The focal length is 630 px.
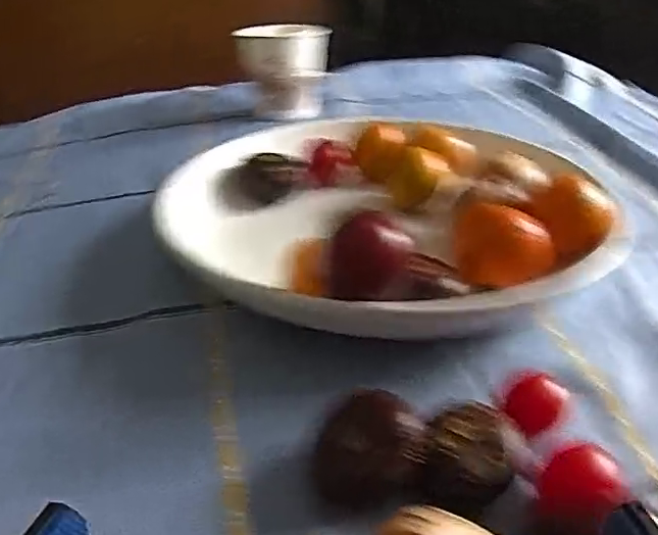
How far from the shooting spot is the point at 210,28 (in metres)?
1.293

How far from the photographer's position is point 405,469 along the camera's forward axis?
0.196 meters

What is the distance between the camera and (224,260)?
329 millimetres

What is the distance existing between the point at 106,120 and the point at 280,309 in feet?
1.444

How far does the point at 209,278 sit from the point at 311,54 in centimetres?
35.6

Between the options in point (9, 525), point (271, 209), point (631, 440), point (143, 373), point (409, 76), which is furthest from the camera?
point (409, 76)

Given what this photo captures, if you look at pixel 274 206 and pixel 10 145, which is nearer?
pixel 274 206

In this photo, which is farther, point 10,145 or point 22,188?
point 10,145

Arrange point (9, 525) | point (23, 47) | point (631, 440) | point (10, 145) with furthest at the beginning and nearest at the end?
point (23, 47) → point (10, 145) → point (631, 440) → point (9, 525)

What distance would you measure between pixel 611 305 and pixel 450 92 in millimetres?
416

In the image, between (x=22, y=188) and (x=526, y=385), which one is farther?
(x=22, y=188)

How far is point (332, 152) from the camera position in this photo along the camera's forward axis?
0.412 m

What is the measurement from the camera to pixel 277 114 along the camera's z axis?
58.3 cm

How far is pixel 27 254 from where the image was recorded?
374 millimetres

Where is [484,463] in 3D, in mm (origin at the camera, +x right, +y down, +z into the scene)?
(52, 64, 197)

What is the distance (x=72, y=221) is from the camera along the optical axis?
0.413 metres

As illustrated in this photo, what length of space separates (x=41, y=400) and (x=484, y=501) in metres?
0.192

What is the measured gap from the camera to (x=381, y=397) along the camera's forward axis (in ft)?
0.702

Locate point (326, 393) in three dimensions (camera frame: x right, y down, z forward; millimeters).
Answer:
(-1, 52, 256)

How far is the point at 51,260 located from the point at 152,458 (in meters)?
0.190

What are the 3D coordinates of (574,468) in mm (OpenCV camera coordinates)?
(80, 64, 185)

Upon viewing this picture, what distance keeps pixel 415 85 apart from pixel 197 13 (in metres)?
0.794

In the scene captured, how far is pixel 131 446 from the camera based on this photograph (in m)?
0.232
